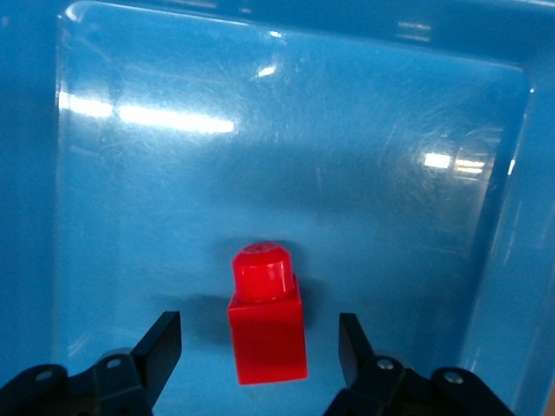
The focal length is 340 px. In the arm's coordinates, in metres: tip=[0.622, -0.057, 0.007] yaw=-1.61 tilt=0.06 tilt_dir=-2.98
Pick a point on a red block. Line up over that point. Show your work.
Red block: at (266, 329)
Going straight down, the gripper lands at: (259, 338)
Offset right in the picture ~ 0.004 m
Offset up in the picture ~ 0.015 m
Picture right, in the arm's axes = (cos(yaw), sin(yaw)) = (cos(-1.61), sin(-1.61)) = (-0.039, -0.999)
Picture up, in the arm's axes = (-sin(yaw), cos(yaw)) = (0.999, -0.039)
Move = offset right * picture right + offset up * picture up = 0.004 * (-0.039, -0.999) + 0.015 * (0.999, -0.039) = (0.015, -0.005) m
Goal = tip + move = (0.622, -0.057) + (0.015, -0.005) = (0.637, -0.062) m
Distance to move = sqrt(0.015**2 + (-0.005)**2) = 0.016 m
Lined up already (within 0.02 m)? 0.016 < 0.02, so yes
